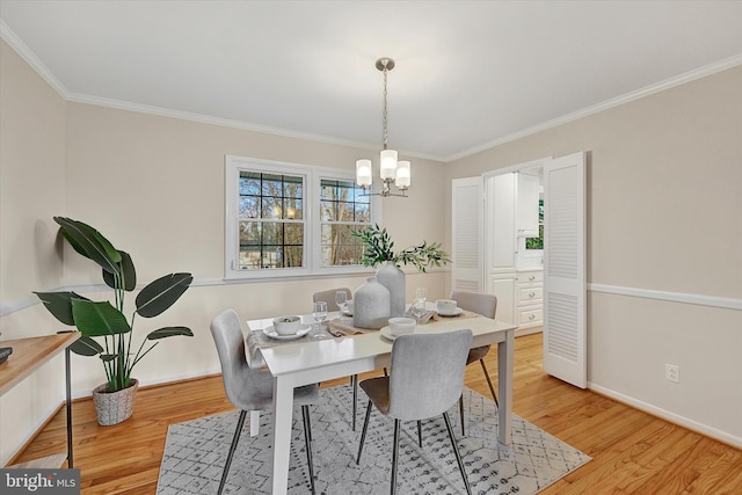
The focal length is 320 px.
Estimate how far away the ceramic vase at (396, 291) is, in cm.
212.5
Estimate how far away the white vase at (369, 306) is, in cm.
198.0
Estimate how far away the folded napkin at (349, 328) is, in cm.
196.5
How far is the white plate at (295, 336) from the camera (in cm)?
184.1
